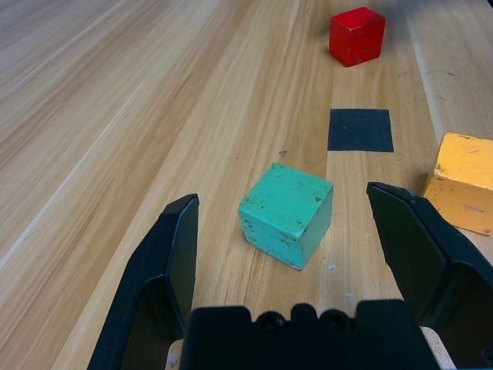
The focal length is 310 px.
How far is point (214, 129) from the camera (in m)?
0.290
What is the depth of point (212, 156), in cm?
26.6
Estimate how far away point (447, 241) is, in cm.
7.9
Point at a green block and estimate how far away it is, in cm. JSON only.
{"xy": [287, 214], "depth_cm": 17.1}
